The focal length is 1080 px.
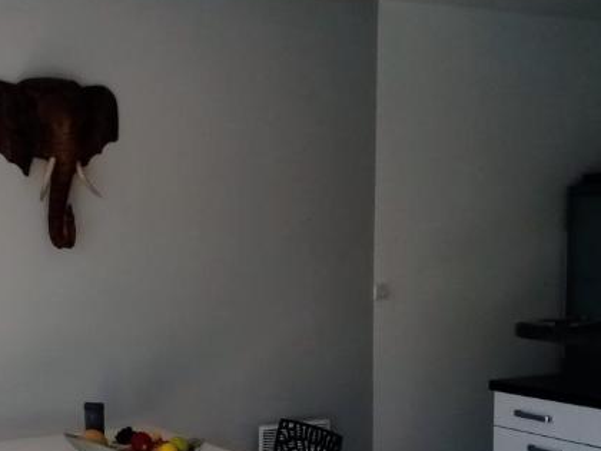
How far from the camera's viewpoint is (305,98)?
4.85 m

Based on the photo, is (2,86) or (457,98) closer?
(2,86)

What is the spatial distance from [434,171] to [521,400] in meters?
1.41

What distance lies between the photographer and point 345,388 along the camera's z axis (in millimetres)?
4971

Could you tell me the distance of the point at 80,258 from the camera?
417 cm

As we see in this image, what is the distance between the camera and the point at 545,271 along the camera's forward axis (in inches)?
224

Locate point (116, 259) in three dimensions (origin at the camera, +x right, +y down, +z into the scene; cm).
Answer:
(-74, 13, 428)

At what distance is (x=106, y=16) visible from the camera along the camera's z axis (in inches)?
168

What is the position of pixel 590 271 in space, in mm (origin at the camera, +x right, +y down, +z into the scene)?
(1405, 238, 5589)

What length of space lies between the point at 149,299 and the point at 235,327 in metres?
0.45

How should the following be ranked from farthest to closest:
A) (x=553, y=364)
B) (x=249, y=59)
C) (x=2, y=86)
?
(x=553, y=364) > (x=249, y=59) > (x=2, y=86)

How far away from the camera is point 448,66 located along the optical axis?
17.5 ft

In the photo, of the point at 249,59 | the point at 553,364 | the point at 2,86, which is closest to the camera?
the point at 2,86

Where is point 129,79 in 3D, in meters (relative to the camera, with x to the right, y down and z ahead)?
(-0.68, -0.58, 4.31)

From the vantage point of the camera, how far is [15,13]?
4022 mm

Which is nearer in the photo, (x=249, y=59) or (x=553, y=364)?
(x=249, y=59)

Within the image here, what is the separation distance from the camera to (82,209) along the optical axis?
4.18m

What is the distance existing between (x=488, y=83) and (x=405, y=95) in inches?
19.9

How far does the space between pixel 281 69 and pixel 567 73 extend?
1.73m

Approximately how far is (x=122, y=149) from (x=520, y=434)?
1894 mm

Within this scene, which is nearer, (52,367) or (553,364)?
(52,367)

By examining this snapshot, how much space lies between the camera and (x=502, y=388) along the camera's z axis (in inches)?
169

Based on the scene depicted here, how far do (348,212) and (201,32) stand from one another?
3.55 ft
